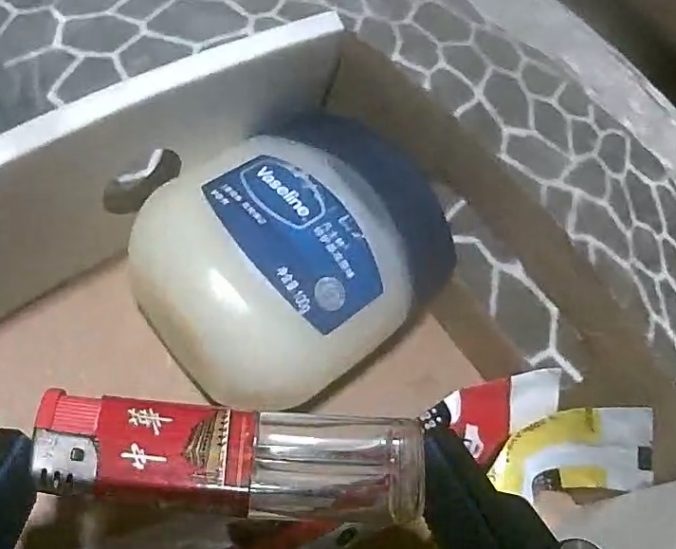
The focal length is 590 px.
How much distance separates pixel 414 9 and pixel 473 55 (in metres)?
0.041

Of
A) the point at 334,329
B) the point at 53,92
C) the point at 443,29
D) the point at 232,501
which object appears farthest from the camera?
the point at 443,29

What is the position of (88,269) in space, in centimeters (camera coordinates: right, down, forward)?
(-7.5, -0.1, 16.6)

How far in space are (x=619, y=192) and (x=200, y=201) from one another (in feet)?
0.727

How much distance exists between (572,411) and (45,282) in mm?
158

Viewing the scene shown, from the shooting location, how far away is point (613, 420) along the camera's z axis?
0.500 ft

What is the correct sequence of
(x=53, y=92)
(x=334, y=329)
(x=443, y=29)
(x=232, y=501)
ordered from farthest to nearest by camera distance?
(x=443, y=29), (x=53, y=92), (x=334, y=329), (x=232, y=501)

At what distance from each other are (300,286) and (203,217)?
29 millimetres

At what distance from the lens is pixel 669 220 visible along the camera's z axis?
0.906 feet

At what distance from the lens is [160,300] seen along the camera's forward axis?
144mm

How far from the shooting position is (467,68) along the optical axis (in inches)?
10.91

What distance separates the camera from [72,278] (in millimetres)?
162

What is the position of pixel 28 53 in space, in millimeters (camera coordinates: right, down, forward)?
(-123, -93, 203)

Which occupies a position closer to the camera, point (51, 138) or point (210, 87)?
point (51, 138)

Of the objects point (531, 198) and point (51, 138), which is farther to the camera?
point (531, 198)

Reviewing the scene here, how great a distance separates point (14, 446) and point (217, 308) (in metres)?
0.057

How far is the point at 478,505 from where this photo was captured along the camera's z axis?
0.092 metres

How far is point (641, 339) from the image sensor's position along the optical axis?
0.145 m

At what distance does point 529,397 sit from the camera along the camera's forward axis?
0.542ft

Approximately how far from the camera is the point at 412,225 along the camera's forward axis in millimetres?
158

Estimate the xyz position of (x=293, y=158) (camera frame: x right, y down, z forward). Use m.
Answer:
(-0.012, -0.031, 0.156)

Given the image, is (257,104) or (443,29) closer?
(257,104)
